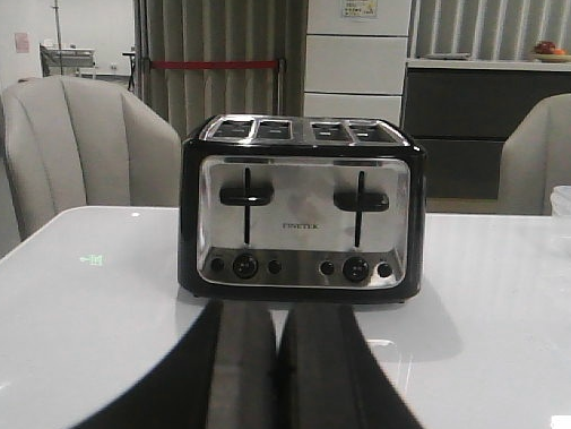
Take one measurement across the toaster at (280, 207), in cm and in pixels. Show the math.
Real size ≈ 25.0 cm
Opposite edges: (180, 204), (423, 213)
Apparent size = √((423 - 180)² + (213 - 204)²) = 243 px
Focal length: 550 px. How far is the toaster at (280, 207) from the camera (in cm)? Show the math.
Depth = focal length × real size / apparent size = 550 × 25.0 / 243 = 56.6 cm
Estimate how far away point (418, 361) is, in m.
0.500
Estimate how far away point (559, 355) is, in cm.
51.7
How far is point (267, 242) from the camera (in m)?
0.580
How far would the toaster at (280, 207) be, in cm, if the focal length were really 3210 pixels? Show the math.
Depth = focal length × real size / apparent size = 3210 × 25.0 / 243 = 330.2 cm
